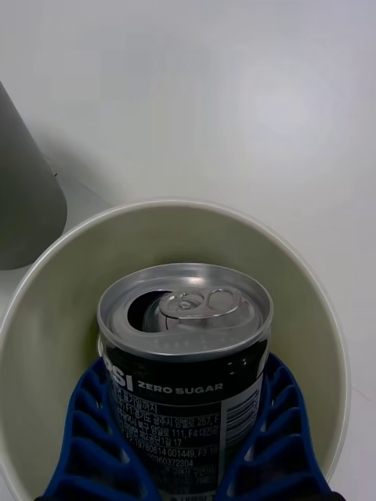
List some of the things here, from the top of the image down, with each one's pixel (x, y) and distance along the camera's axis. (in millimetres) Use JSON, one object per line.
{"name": "gray cylinder", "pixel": [33, 204], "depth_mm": 320}
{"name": "white round bin", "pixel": [48, 335], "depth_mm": 227}

